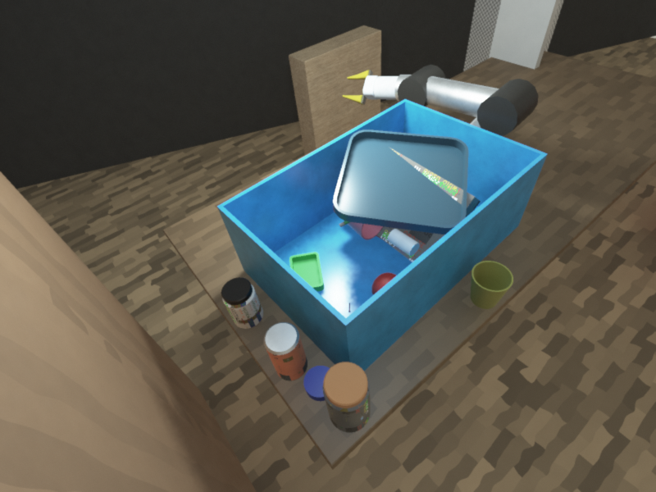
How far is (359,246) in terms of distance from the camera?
96.2cm

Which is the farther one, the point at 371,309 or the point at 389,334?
the point at 389,334

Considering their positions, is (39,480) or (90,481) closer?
(39,480)

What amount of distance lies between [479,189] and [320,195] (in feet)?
1.391

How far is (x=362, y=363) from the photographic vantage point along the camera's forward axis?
0.711m

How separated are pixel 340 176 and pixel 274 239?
0.246 metres

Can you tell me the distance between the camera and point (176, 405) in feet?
3.243

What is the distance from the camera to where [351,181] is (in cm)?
85.3

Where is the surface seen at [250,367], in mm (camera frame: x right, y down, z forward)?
(-357, 561, 1701)

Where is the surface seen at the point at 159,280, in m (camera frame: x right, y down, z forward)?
(-0.962, 0.194, 2.110)

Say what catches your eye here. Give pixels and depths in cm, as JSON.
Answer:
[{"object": "can", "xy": [285, 351], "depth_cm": 65.4}, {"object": "cylinder", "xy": [403, 242], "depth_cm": 82.3}, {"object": "tray", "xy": [398, 184], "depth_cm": 83.8}]

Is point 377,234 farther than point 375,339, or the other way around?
point 377,234

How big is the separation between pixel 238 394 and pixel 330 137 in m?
1.692

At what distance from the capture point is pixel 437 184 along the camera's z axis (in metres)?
0.827

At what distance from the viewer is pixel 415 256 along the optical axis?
0.843 meters

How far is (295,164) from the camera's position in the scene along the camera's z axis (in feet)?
2.827

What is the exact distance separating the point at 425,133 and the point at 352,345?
0.662m

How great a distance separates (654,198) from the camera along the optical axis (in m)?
2.175
